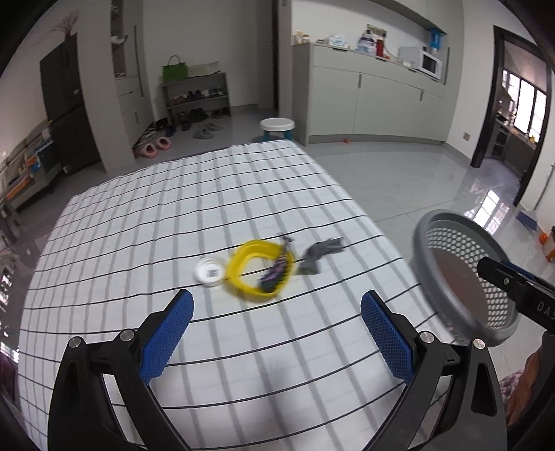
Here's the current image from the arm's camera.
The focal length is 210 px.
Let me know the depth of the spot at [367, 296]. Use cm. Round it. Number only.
10
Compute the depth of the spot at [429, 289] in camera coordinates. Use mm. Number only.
208
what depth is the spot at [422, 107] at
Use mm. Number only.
1505
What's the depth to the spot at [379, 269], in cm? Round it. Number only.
25
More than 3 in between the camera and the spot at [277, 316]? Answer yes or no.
yes
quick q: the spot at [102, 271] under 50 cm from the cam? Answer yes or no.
yes
